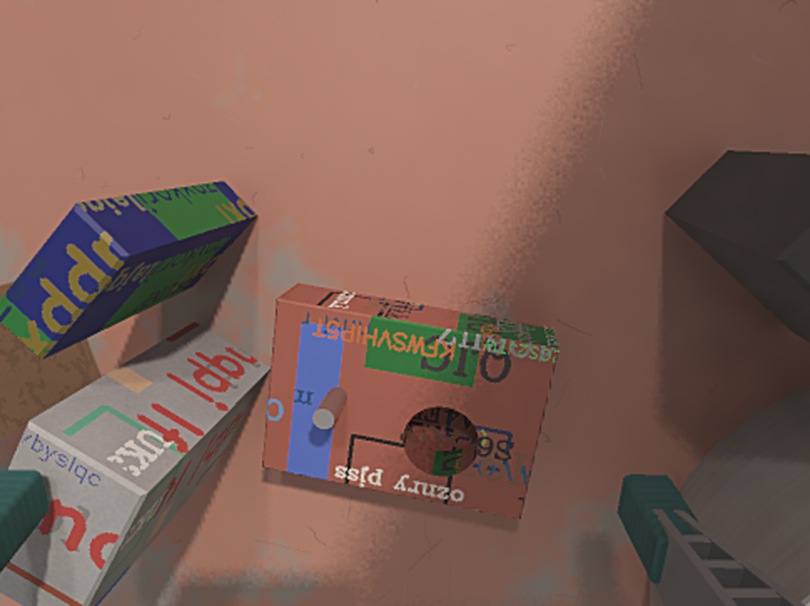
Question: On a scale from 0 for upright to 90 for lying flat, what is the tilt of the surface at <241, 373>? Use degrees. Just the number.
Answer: 0

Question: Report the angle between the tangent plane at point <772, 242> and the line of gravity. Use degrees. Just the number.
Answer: 0

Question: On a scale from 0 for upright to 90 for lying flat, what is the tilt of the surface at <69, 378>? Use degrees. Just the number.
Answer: 0

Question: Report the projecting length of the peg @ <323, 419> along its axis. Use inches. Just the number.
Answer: 0.5

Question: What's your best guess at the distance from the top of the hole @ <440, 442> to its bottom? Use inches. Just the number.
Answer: 0.5

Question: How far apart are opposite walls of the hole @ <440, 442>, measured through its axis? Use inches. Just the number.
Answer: 0.7

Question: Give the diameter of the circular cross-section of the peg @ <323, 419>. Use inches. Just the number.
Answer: 0.2

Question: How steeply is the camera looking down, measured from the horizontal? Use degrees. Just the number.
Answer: 74

